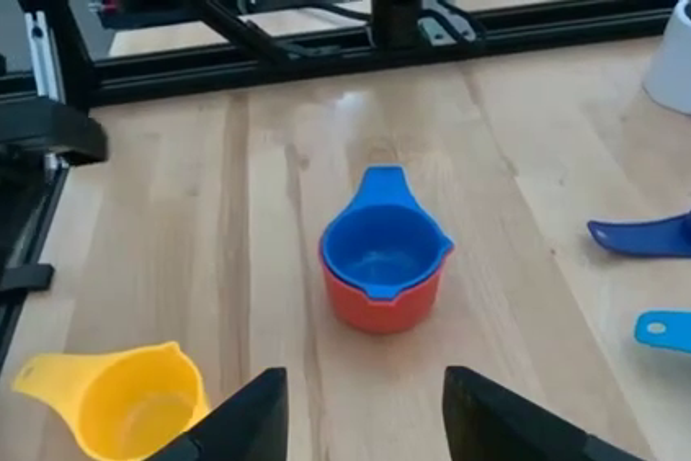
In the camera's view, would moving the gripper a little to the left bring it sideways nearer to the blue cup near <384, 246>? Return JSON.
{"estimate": "no"}

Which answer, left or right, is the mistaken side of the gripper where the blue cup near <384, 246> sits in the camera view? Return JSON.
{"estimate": "left"}

